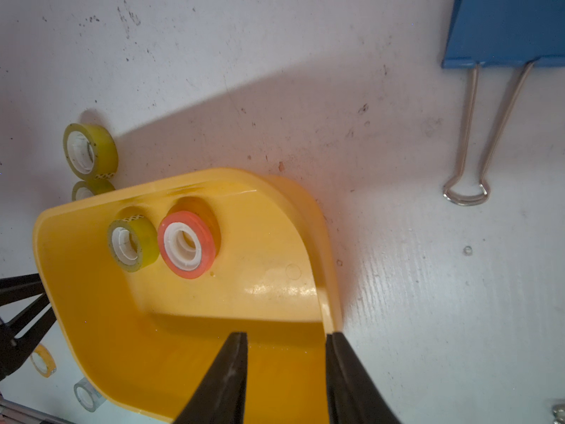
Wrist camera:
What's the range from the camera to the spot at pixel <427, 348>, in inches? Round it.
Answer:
In this image, the depth of the spot at pixel <427, 348> is roughly 6 inches.
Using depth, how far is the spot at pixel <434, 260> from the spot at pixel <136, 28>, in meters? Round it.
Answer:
A straight line from the spot at pixel <434, 260> to the spot at pixel <136, 28> would be 0.27 meters long.
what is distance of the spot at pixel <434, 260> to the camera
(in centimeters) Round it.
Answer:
The depth of the spot at pixel <434, 260> is 15 centimeters.
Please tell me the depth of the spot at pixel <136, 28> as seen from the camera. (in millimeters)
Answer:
The z-distance from the camera to the spot at pixel <136, 28> is 194 millimeters.
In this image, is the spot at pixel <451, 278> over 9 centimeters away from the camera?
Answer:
yes
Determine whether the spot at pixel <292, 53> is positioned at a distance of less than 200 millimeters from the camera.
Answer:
yes
